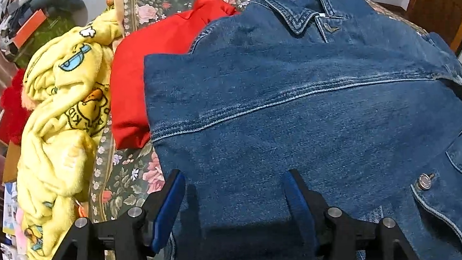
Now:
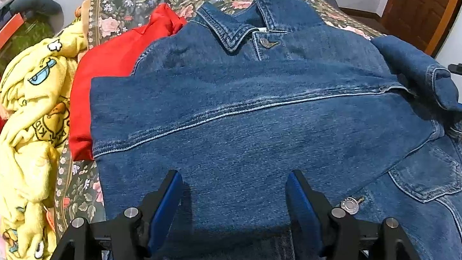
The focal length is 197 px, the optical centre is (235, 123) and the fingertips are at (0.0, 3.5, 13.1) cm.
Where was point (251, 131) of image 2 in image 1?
[343, 108]
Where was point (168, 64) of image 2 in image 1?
[235, 42]
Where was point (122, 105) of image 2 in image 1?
[186, 84]
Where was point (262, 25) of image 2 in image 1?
[321, 10]
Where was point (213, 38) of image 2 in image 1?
[277, 20]
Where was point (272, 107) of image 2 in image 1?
[355, 86]
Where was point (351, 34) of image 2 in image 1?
[400, 23]
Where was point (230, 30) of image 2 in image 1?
[294, 13]
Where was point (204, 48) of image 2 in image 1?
[269, 29]
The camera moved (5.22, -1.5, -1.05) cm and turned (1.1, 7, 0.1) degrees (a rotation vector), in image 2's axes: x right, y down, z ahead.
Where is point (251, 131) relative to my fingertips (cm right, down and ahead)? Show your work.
In image 1: (343, 108)
Lens distortion: too large to triangulate
Estimated depth ~ 15.3 cm
Right of the camera = (x - centre x) * depth / focal length = (251 - 235) * 15.3 / 197 = 1.2 cm
Down from the camera = (y - centre y) * depth / focal length = (131 - 123) * 15.3 / 197 = 0.6 cm
Offset = (right, down, depth) - fingertips = (1.2, 0.6, 15.3) - (0.0, 3.5, 13.1) = (1.2, -2.9, 2.2) cm
If I closed now, would that point be between the fingertips? no
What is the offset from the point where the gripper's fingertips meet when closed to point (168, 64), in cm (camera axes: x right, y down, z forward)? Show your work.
In image 1: (235, 42)
Lens distortion: too large to triangulate
Estimated depth ~ 20.4 cm
Right of the camera ~ -7.5 cm
Down from the camera ~ -6.6 cm
Offset = (right, down, depth) - fingertips = (-7.5, -6.6, 20.4) - (0.0, 3.5, 13.1) = (-7.5, -10.1, 7.3) cm
If I closed now, would that point be between the fingertips? no
